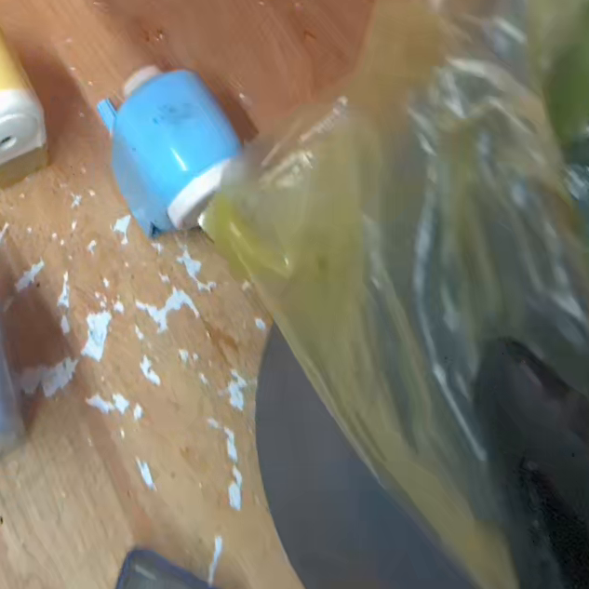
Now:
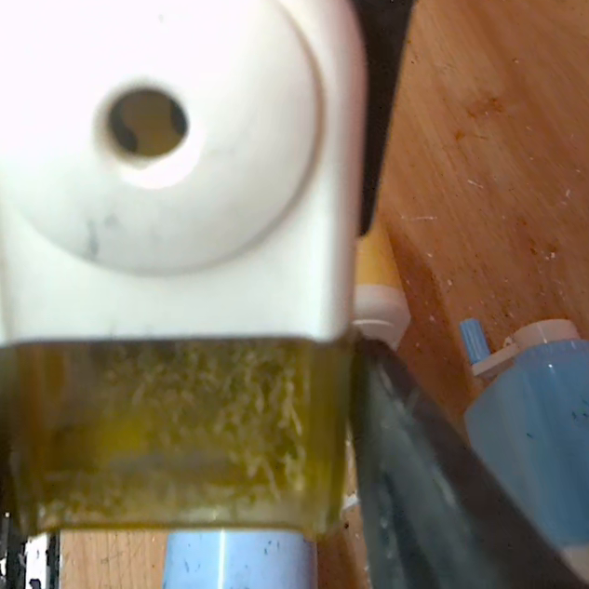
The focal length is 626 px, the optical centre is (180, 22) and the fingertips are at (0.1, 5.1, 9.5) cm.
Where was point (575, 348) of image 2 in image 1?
[154, 78]
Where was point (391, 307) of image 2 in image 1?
[24, 106]
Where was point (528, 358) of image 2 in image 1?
[130, 98]
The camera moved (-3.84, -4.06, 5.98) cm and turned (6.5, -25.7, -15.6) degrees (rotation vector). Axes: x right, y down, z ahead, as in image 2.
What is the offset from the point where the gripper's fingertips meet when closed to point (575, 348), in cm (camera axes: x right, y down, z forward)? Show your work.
Match in image 1: (154, 78)
Lens distortion: small, but non-square pixels can throw off triangulation
Depth by eye ~ 25.4 cm
Right of the camera ~ 16.1 cm
Down from the camera ~ 12.4 cm
From the fingertips = (right, down, depth) - fingertips = (16.1, 12.4, 25.4) - (0.1, 5.1, 9.5) = (16.0, 7.3, 15.9) cm
Between the fingers? no
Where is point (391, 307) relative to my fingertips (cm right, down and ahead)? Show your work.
Match in image 1: (24, 106)
Lens distortion: small, but non-square pixels can throw off triangulation
Depth by eye ~ 26.5 cm
Right of the camera ~ 9.0 cm
Down from the camera ~ 11.3 cm
From the fingertips = (right, down, depth) - fingertips = (9.0, 11.3, 26.5) - (0.1, 5.1, 9.5) = (8.9, 6.2, 17.0) cm
Between the fingers? no
